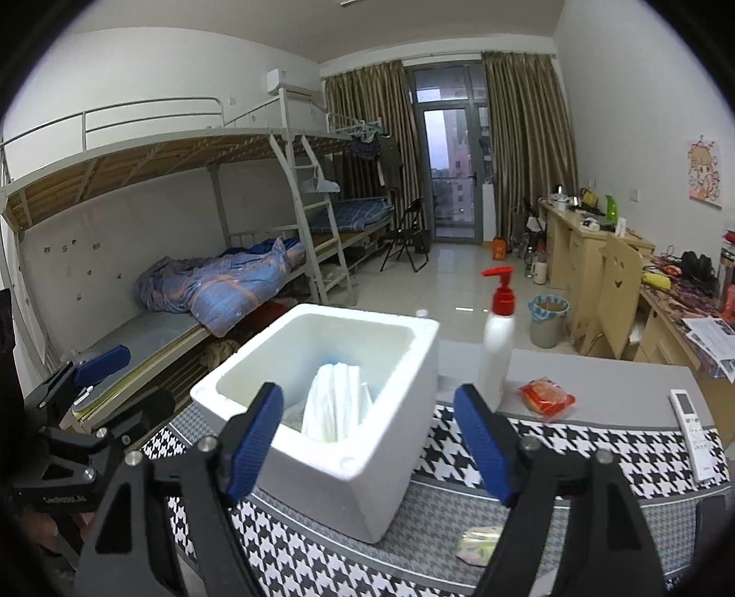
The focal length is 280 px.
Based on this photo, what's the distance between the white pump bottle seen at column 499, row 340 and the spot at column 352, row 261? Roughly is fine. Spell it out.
Ten feet
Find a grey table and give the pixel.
column 597, row 372
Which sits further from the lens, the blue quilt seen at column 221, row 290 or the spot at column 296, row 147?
The spot at column 296, row 147
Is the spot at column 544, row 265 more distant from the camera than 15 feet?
Nope
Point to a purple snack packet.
Not in the image
